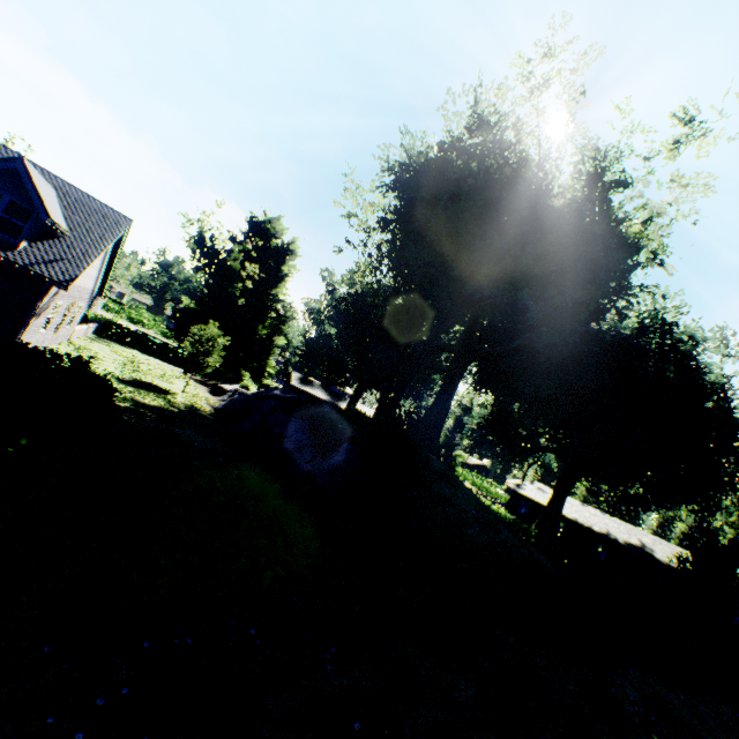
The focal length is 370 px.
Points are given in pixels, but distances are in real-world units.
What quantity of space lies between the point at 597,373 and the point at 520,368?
6.00 metres

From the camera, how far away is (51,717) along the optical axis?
388 centimetres

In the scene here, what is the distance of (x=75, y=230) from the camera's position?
54.9ft

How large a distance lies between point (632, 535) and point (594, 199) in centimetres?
3852

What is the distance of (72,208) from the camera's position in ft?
57.1

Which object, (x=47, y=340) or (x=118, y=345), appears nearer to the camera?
(x=47, y=340)

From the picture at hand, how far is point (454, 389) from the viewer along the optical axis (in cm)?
3553

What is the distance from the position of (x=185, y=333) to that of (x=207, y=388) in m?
20.7

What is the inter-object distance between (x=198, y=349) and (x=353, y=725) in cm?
2228

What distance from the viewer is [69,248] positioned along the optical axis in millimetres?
15875

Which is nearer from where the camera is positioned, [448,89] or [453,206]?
[453,206]

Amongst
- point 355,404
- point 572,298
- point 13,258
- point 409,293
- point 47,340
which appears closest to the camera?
point 13,258

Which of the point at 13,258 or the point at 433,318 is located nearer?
the point at 13,258

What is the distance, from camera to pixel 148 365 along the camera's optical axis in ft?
94.2

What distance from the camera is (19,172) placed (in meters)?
13.9

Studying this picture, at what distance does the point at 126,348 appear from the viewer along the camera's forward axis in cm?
3203

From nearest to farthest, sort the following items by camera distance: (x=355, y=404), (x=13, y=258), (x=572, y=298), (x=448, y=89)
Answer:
1. (x=13, y=258)
2. (x=572, y=298)
3. (x=448, y=89)
4. (x=355, y=404)

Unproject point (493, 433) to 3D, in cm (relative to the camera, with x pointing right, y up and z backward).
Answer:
(1512, -780, -4500)

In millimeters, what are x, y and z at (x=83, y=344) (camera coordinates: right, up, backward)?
(-18804, 1633, -24312)

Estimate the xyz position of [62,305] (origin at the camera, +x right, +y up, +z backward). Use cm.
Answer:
(-1457, 305, -1756)

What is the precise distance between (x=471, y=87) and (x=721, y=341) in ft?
97.1

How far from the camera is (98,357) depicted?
22.2 meters

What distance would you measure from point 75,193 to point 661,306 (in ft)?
131
